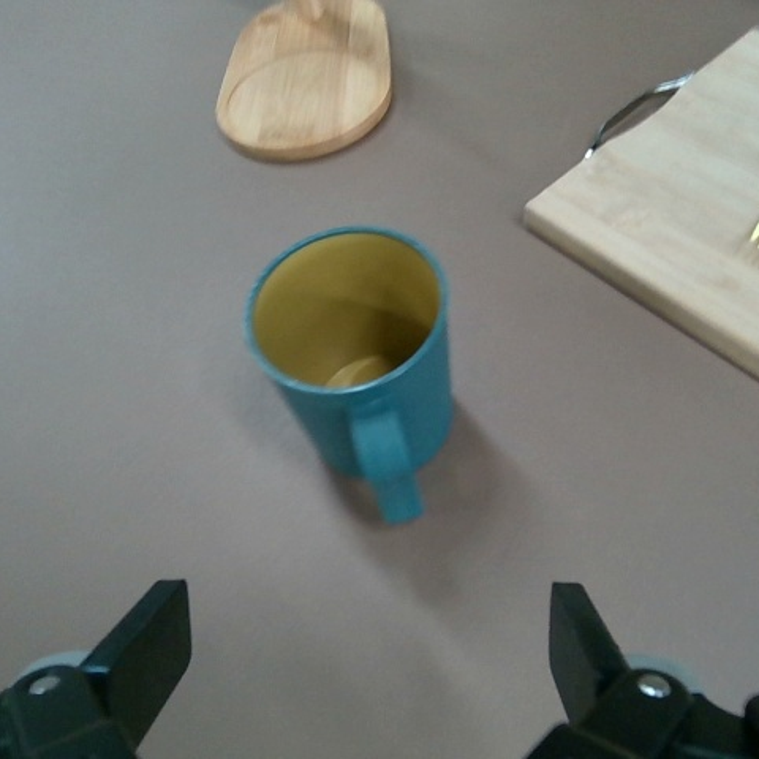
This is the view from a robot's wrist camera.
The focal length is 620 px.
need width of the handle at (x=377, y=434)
1.8 centimetres

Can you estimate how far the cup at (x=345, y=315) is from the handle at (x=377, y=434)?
9.8 centimetres

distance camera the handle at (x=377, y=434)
22.6 centimetres

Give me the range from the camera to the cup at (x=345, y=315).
30.6 centimetres

